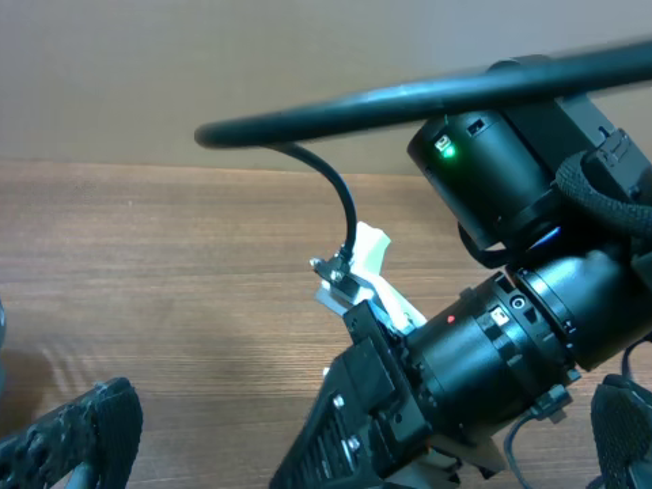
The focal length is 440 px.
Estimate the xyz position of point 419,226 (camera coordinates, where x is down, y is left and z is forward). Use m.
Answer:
(-0.021, -0.109, 0.507)

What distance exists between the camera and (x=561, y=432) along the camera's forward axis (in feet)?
0.92

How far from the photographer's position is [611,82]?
0.12 metres

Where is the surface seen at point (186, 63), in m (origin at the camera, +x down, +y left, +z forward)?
(-0.218, 0.165, 0.546)

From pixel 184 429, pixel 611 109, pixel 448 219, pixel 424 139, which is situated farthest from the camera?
pixel 611 109

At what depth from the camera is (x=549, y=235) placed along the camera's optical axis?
0.15 meters

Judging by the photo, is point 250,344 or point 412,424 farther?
point 250,344

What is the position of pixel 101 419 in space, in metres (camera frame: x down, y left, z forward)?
(0.031, 0.040, 0.083)

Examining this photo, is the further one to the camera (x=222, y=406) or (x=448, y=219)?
(x=448, y=219)

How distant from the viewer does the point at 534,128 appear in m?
0.15

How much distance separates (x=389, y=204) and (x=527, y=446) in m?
0.34

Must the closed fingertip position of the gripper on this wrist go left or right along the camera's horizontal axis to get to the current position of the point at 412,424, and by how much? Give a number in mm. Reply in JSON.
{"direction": "right", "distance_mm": 21}

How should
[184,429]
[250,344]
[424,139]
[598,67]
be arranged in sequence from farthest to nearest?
[250,344]
[184,429]
[424,139]
[598,67]

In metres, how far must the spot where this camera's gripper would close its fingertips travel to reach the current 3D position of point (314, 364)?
0.24

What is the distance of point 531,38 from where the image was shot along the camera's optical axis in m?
0.53

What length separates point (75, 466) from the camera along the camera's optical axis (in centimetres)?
7.8

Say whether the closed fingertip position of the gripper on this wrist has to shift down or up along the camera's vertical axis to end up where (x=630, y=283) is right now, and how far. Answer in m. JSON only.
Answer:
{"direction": "up", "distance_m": 0.021}

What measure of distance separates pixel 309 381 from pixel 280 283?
117 millimetres

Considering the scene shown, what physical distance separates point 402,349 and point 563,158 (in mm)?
95

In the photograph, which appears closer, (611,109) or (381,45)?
(381,45)

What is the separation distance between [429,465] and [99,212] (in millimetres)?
460

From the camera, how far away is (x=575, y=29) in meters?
0.52

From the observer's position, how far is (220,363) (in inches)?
12.81

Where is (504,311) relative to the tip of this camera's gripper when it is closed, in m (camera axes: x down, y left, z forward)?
(-0.009, -0.057, 0.060)

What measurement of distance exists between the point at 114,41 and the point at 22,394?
40.7 centimetres

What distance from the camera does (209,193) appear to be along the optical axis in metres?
0.55

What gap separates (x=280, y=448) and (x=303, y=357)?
7.4 centimetres
